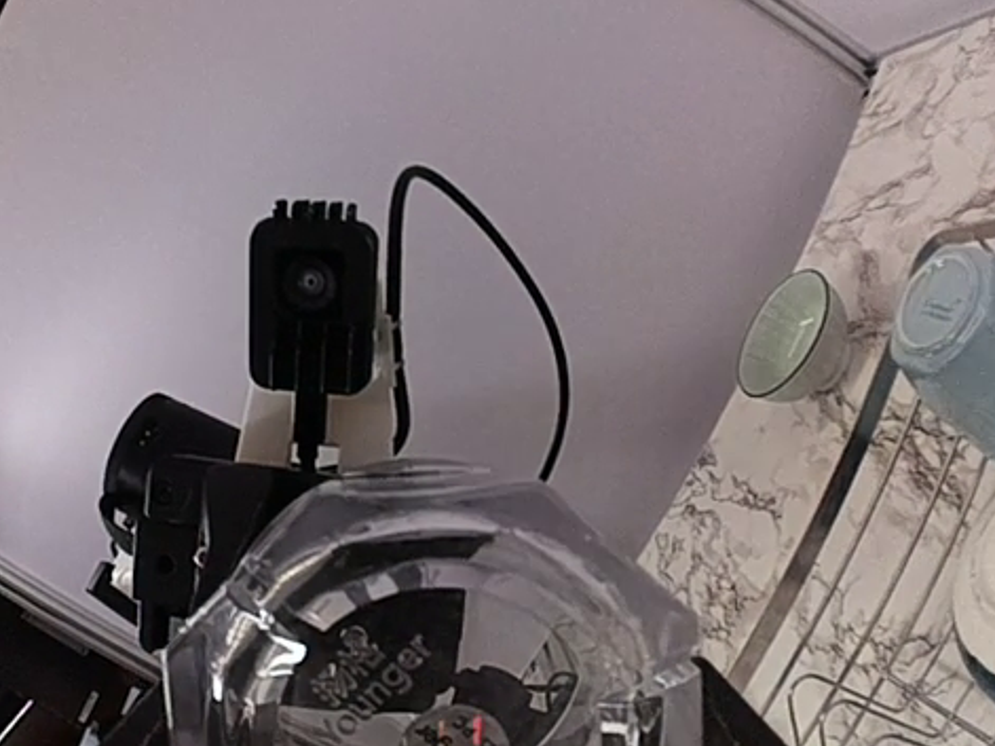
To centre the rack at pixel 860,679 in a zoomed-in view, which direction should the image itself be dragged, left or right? left
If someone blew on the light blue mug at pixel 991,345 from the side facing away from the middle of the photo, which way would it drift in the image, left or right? left
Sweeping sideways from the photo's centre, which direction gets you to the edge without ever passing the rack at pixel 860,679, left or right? left
